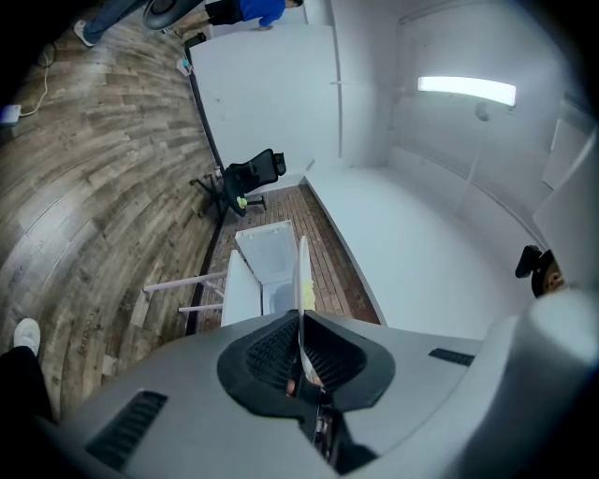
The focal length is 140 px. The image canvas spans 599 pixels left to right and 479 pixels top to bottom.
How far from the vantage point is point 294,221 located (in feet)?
5.456

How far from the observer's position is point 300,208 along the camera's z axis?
1850 mm

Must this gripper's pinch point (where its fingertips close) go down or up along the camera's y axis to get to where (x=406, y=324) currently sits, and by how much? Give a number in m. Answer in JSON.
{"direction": "down", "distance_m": 0.430}

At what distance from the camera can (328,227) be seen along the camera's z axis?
4.942ft

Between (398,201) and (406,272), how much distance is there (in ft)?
3.355

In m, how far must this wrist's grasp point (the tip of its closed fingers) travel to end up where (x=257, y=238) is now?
0.502

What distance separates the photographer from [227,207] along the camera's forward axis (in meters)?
2.046

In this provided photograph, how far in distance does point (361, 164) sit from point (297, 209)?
1.702 metres

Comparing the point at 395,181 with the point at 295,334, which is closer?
the point at 295,334

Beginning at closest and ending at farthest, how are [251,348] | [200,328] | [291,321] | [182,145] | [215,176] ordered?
1. [251,348]
2. [291,321]
3. [200,328]
4. [182,145]
5. [215,176]

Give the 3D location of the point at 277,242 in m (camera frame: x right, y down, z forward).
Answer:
(-0.101, 0.012, 0.605)

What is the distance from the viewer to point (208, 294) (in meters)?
1.066

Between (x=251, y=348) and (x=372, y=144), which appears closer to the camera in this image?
(x=251, y=348)

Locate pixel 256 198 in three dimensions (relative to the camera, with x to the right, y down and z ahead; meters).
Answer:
(-0.730, -0.686, 2.239)

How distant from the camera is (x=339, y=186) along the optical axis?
188.8 cm

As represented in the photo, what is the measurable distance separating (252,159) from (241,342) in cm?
193.4

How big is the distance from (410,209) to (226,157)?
2710mm

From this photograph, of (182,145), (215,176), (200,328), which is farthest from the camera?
(215,176)

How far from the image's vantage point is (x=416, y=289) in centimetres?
75.2

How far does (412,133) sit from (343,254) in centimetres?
232.9

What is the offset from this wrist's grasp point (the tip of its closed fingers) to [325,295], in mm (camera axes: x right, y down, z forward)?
(170, 351, 876)

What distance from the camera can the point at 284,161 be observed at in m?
1.885

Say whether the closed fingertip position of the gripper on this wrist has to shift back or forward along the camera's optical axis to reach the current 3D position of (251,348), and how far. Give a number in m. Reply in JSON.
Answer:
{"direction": "back", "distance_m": 0.054}

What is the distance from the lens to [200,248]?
132.1cm

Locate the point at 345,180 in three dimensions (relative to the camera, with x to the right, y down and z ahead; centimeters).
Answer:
(69.3, -92.8, 203.1)

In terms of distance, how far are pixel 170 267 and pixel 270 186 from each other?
196.4cm

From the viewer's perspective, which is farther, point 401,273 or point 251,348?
point 401,273
